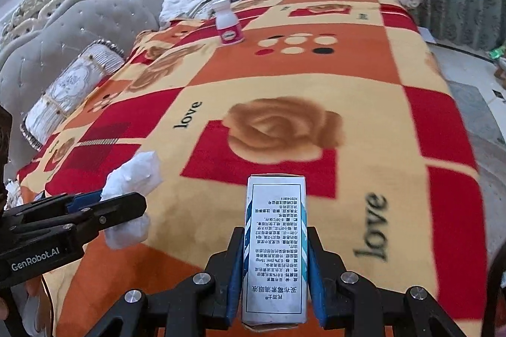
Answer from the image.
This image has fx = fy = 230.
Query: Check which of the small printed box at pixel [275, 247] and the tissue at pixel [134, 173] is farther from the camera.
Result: The tissue.
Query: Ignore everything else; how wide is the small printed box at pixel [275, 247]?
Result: 2.7 cm.
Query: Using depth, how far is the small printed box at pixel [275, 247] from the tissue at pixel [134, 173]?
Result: 12.4 cm.
